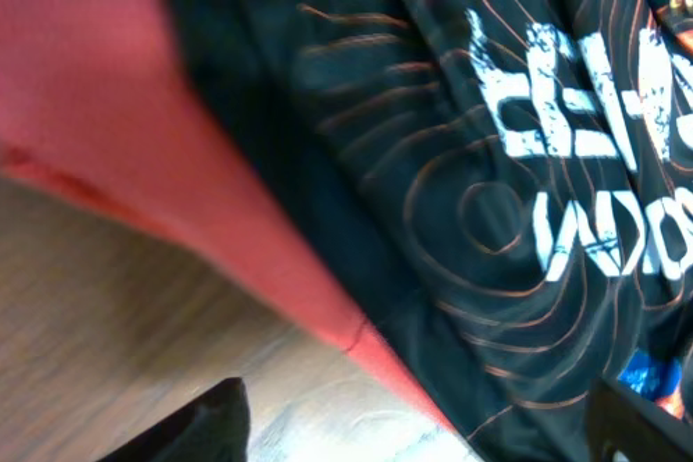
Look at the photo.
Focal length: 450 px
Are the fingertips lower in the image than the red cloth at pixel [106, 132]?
yep
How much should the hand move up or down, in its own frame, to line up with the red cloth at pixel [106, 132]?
50 mm up
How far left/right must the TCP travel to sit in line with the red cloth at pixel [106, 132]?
82 mm to the left
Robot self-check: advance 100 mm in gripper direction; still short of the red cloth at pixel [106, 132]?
nope
